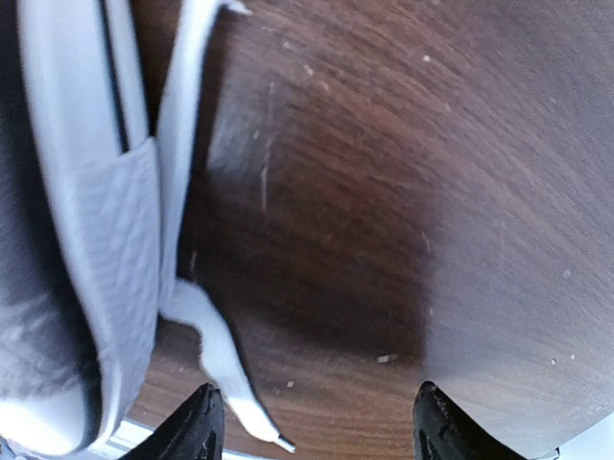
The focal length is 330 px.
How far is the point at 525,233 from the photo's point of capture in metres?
0.063

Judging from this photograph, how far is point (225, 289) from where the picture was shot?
0.073 meters

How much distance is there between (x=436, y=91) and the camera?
48mm

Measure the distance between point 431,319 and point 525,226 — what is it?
3.4 centimetres

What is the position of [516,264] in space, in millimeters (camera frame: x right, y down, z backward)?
(50, 9, -68)

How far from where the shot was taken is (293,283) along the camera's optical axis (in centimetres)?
7.1

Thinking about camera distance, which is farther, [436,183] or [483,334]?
[483,334]

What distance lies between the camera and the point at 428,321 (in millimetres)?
79

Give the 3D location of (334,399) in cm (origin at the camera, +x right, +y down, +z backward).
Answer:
(0.8, 6.0, -10.3)

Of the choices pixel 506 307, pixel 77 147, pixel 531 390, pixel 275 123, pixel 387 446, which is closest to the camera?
pixel 77 147

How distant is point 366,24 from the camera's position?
0.139 ft

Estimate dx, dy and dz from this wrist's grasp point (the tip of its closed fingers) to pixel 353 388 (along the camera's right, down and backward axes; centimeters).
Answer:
(1.2, -0.1, -0.6)

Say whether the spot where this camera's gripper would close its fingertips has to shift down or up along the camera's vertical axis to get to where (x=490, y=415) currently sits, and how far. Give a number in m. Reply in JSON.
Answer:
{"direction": "down", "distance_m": 0.036}

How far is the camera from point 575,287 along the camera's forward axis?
0.074 meters

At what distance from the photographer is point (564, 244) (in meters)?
0.065

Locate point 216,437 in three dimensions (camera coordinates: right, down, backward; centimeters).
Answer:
(-3.0, 6.7, -8.6)

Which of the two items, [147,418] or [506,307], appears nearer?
[506,307]

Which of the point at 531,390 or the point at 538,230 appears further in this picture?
the point at 531,390

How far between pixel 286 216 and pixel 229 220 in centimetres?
1.1

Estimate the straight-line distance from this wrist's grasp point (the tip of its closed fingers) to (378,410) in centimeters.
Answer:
3.3

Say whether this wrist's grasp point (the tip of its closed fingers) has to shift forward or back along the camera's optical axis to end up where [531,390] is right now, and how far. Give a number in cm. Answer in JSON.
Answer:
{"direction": "forward", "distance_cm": 1.9}

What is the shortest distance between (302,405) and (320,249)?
0.073m

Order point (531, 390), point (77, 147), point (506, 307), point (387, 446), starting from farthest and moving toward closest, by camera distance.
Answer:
point (387, 446)
point (531, 390)
point (506, 307)
point (77, 147)

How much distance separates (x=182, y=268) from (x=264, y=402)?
66 millimetres

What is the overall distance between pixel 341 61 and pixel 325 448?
16.4cm

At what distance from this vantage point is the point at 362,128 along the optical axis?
5.2 cm

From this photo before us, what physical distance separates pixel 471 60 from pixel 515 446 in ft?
0.839
